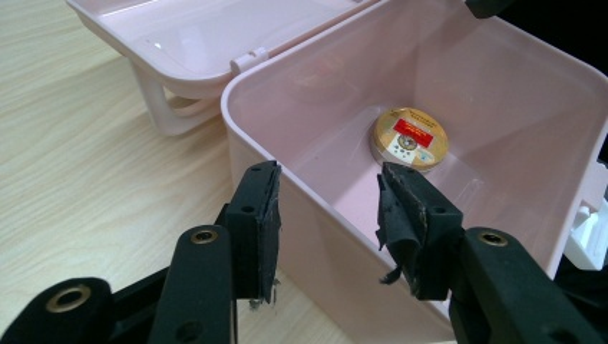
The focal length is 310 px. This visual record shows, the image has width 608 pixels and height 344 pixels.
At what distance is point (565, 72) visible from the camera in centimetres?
21.6

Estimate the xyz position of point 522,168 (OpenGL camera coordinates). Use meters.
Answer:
(0.190, 0.002, -0.265)

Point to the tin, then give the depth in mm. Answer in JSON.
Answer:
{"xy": [407, 139], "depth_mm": 284}

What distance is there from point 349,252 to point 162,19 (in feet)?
0.74

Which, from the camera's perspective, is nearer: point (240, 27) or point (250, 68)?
point (250, 68)

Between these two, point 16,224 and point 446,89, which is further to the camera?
point 446,89

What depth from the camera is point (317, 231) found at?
129 millimetres

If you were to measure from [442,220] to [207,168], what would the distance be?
0.742ft

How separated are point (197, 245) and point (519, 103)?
0.900 ft

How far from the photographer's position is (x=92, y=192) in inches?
9.47

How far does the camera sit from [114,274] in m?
0.21

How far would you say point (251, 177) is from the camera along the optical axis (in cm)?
9.2

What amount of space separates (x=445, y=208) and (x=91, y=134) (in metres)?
0.29

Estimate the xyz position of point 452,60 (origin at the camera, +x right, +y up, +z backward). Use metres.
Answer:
(0.128, 0.094, -0.263)

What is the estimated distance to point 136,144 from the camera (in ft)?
0.89

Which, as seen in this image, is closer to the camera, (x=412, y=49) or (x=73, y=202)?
(x=73, y=202)

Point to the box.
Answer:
(301, 178)

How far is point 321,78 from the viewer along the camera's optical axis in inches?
8.56

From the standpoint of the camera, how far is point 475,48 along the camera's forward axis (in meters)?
0.24
